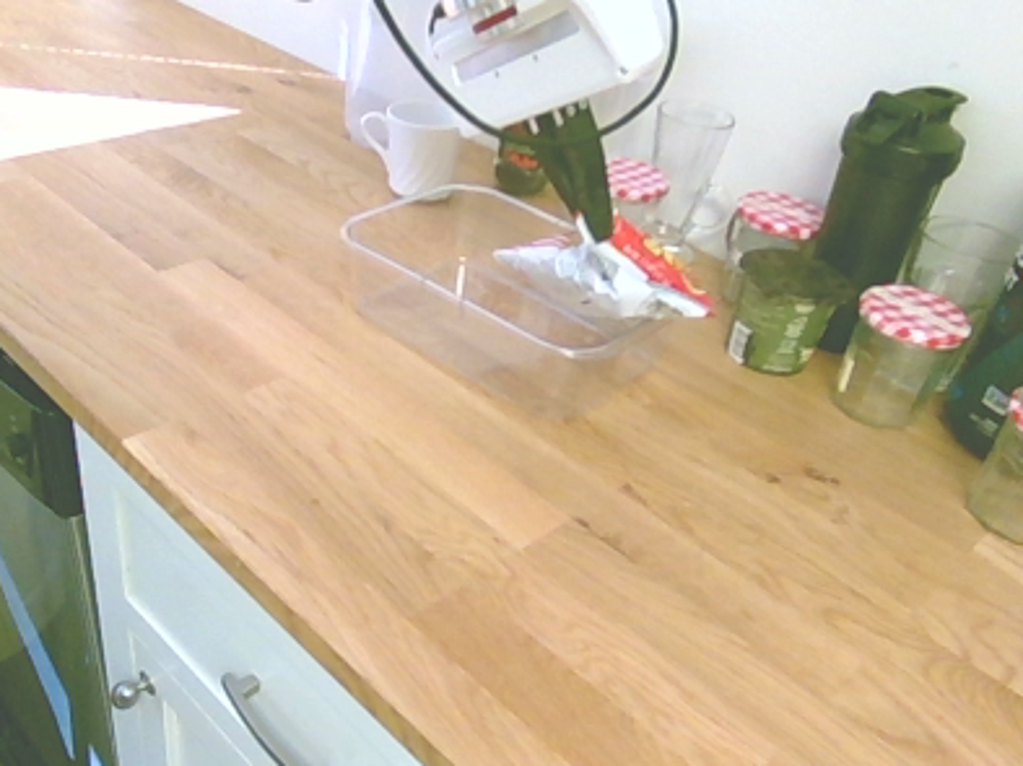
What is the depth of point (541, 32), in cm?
64.1
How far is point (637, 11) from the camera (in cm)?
59.5
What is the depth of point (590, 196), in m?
0.70
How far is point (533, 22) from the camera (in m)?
0.64
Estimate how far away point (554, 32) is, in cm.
63.2
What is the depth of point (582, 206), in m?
0.70
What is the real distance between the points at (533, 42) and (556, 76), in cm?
2.8
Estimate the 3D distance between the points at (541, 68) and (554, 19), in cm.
3.5
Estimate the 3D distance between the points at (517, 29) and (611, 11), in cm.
8.6
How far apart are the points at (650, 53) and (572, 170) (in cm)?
10.7
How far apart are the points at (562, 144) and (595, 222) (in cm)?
5.8
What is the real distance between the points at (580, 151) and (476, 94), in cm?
9.4
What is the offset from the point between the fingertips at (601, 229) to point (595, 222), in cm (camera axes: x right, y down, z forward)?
-0.6, -0.2, -1.4
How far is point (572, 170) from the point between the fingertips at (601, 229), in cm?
5.0
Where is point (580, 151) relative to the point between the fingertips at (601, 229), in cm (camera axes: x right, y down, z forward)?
-2.1, -4.5, -3.6
